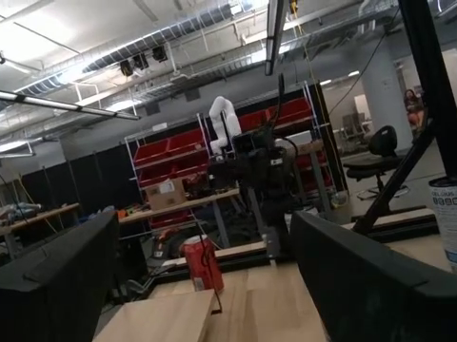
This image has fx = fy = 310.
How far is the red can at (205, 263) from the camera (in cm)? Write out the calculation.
Real size ≈ 5.9 cm
Edge pixels: (190, 268), (216, 261)
Size in pixels = √((216 − 190)² + (268 − 261)²) = 27 px
Distance = focal length × real size / size in pixels = 310 × 5.9 / 27 = 67.7 cm
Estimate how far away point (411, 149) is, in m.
0.644
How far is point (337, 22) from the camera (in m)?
4.251
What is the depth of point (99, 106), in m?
4.911
